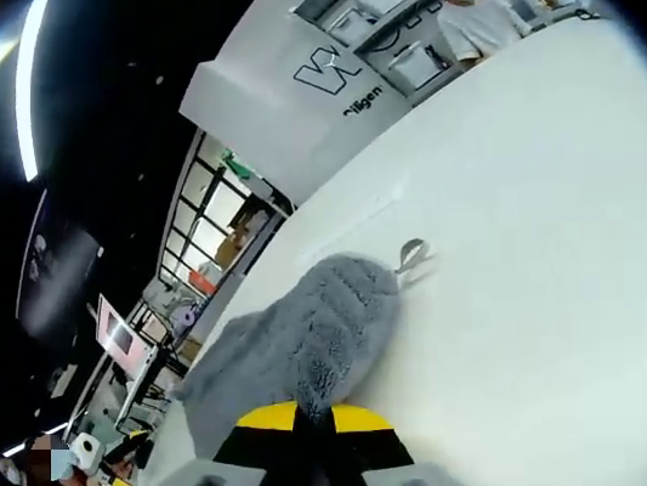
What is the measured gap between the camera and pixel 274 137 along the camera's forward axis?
2474 millimetres

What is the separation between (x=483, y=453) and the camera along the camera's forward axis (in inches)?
2.20

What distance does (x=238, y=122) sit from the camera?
244.3 cm

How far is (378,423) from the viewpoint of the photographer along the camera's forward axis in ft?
0.257

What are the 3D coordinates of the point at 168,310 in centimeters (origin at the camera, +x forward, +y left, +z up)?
(362.2, 262.0, -105.6)

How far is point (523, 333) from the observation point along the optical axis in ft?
0.265

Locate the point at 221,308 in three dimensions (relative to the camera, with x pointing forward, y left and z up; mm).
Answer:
(1958, 850, -525)

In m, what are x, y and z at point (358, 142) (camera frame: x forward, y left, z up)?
(2.309, -0.337, 0.968)

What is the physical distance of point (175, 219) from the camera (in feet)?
15.095

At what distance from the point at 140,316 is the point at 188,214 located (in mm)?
2474

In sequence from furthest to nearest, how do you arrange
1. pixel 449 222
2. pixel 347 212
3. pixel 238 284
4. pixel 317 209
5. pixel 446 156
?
pixel 238 284
pixel 317 209
pixel 347 212
pixel 446 156
pixel 449 222

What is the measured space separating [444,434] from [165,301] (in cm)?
466.2

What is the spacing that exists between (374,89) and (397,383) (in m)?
2.407

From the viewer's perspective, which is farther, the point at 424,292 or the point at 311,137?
the point at 311,137

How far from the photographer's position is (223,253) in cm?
291.2

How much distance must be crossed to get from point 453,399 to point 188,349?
7.134 ft

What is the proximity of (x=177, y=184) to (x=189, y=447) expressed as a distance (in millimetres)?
4421

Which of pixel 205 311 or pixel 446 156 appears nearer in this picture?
pixel 446 156

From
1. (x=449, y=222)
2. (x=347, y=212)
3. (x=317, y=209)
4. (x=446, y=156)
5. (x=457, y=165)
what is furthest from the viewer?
(x=317, y=209)

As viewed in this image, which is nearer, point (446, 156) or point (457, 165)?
point (457, 165)

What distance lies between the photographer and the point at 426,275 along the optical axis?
16.6 cm

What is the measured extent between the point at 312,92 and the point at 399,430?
2.557 meters

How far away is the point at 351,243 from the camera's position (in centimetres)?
32.2
